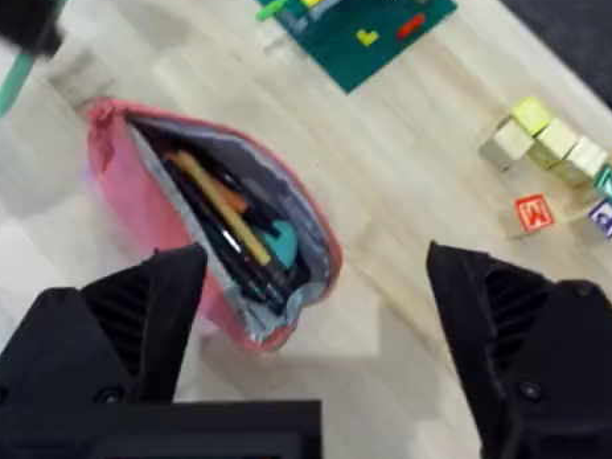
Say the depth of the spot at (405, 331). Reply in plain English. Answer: In this image, the depth of the spot at (405, 331) is roughly 410 millimetres.
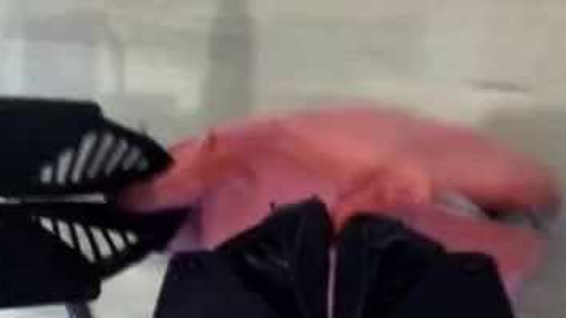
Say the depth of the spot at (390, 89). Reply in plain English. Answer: In this image, the depth of the spot at (390, 89) is roughly 322 millimetres.
